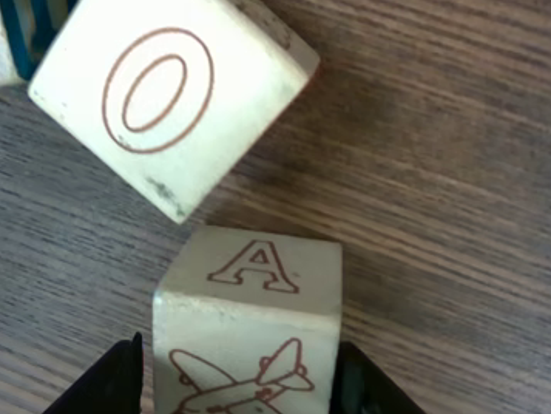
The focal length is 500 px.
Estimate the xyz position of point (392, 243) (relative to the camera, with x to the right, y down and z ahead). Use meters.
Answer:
(0.023, 0.007, 0.103)

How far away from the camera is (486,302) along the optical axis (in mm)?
105

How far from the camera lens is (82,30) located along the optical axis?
0.064 m

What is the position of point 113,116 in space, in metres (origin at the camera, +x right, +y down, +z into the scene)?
(-0.023, -0.013, 0.068)

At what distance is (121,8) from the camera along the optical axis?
6.2 cm

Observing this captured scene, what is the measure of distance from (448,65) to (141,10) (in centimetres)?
5.5

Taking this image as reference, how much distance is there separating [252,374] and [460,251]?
0.048 m

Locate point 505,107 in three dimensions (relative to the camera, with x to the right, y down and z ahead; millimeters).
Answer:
(40, -18, 91)

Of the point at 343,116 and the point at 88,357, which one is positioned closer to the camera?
the point at 343,116

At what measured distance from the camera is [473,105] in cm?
9.1

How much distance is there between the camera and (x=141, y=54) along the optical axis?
0.064 metres

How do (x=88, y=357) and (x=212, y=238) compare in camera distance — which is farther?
(x=88, y=357)

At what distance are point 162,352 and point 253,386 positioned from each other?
1.6cm

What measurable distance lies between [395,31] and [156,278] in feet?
0.238

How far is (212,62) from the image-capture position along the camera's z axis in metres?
0.064

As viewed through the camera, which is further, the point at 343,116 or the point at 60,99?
the point at 343,116

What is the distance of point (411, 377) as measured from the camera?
0.377 ft

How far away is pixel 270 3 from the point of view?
0.089 m

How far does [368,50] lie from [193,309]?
0.054 metres

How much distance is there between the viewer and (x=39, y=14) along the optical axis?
7.4 centimetres

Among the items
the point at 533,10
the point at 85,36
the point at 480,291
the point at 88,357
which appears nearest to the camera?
the point at 85,36

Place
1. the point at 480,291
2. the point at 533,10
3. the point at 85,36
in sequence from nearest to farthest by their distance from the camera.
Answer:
the point at 85,36 < the point at 533,10 < the point at 480,291
